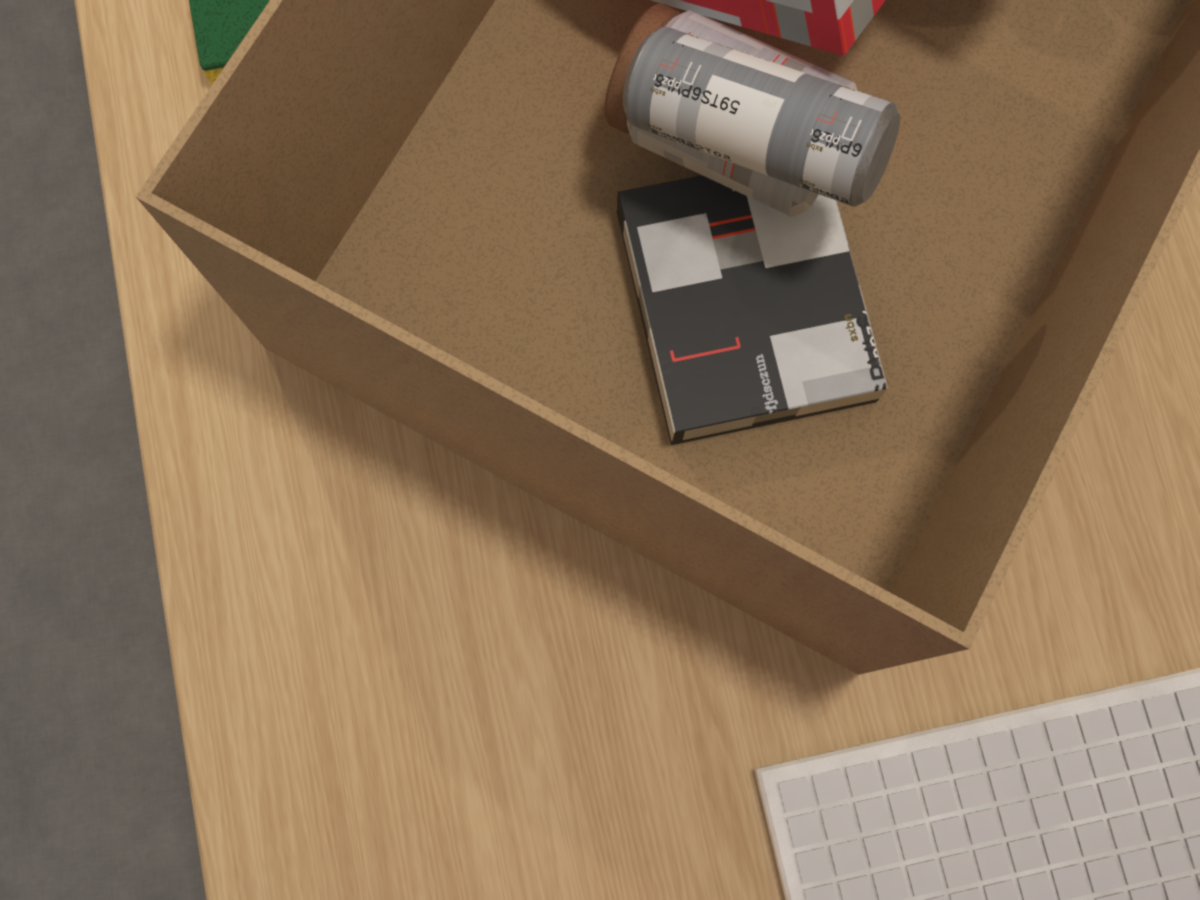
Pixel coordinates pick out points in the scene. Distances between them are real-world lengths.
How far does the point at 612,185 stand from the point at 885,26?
0.21 m

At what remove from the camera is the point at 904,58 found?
80.3 cm

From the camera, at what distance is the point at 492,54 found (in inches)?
31.63

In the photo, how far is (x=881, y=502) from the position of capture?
29.14 inches

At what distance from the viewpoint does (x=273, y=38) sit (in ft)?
1.90

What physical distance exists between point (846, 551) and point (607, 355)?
0.598ft

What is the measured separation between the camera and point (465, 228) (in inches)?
30.60

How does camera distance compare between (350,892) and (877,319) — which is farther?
(877,319)

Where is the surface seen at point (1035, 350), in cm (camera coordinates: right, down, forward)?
(23.7, -5.4, 68.7)

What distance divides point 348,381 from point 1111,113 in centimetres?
50.2

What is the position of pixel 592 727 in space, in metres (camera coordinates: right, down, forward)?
(-0.004, 0.157, 0.714)

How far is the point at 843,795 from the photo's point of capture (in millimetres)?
690

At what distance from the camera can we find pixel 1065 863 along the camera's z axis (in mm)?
685

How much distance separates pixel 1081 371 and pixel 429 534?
0.37m

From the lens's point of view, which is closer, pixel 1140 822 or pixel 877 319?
pixel 1140 822

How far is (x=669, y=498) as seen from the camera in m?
0.54
